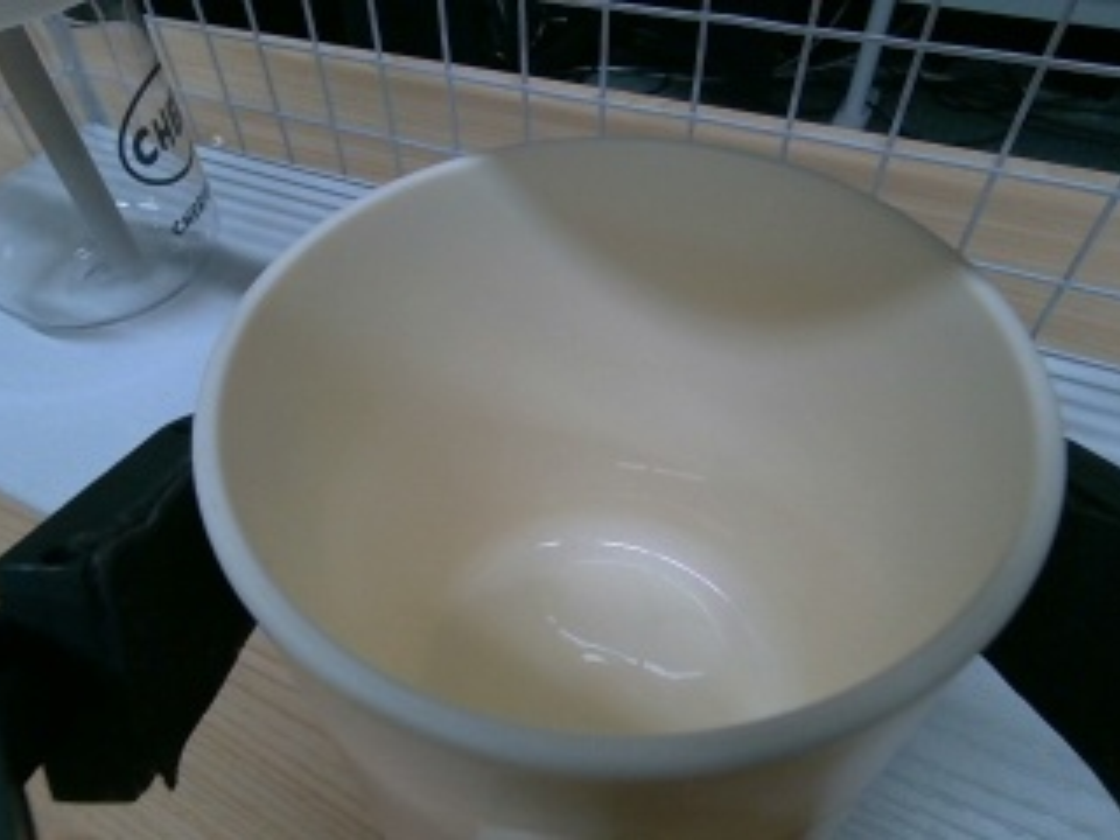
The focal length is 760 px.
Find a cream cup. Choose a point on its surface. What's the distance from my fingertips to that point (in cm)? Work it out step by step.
Where the fingertips would meet: at (597, 464), depth ≈ 11.2 cm
Cream cup: at (621, 474), depth ≈ 13.7 cm
Forward = object depth - fingertip depth = 13.7 - 11.2 = 2.5 cm
Right of the fingertips ≈ 0.6 cm
Down from the fingertips ≈ 0.3 cm
Straight-line distance = √(forward² + right² + down²) = √(2.5² + 0.6² + 0.3²) = 2.6 cm
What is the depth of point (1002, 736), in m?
0.137
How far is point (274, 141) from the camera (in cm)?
31.4
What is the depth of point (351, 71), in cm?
36.0
